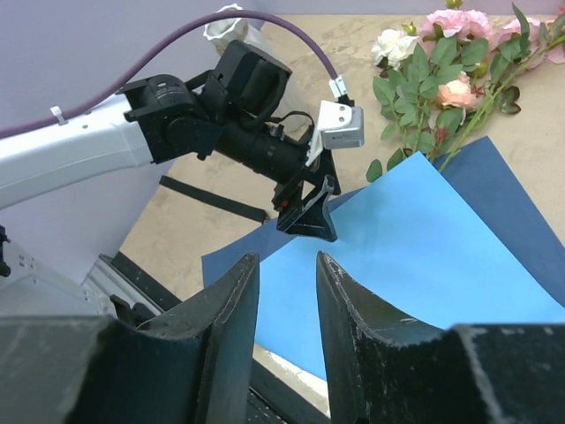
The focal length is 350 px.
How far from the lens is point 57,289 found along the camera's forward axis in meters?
0.413

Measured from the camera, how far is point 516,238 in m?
0.446

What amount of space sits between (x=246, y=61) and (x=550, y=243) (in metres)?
0.418

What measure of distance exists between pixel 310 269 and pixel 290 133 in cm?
29.5

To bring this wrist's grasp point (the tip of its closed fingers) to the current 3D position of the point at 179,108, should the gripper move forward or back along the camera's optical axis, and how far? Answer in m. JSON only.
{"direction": "forward", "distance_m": 0.169}

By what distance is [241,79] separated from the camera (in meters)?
0.330

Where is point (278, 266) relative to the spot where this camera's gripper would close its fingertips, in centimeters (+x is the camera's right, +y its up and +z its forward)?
(-1.7, -6.2, 42.1)

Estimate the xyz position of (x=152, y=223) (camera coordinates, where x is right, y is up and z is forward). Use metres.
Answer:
(-0.307, -0.014, 0.775)

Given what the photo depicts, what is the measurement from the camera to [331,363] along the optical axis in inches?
3.62

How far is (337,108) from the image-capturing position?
1.157 feet

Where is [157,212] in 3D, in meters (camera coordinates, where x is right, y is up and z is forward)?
(-0.298, 0.011, 0.783)

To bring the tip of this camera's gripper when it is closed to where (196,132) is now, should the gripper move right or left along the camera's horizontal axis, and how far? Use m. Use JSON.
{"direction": "left", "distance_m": 0.089}

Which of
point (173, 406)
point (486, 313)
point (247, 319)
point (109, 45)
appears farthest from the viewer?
point (109, 45)

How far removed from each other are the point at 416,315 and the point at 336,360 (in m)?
0.418

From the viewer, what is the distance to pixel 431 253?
0.478 m

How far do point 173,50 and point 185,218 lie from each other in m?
0.376

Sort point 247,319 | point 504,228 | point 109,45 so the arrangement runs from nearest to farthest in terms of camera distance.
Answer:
point 247,319
point 504,228
point 109,45

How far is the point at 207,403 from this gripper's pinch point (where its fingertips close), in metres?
0.087

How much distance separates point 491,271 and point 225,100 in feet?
1.258

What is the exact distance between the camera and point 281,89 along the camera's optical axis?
0.343m

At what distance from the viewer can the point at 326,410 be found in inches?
18.34

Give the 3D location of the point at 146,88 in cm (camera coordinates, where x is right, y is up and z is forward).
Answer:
(-13.7, 12.3, 32.8)

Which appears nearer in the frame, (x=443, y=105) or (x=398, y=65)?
(x=443, y=105)

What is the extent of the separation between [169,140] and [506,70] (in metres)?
0.498

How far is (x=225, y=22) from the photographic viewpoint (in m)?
0.545

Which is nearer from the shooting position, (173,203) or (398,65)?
(398,65)

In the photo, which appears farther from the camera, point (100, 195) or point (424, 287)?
point (100, 195)
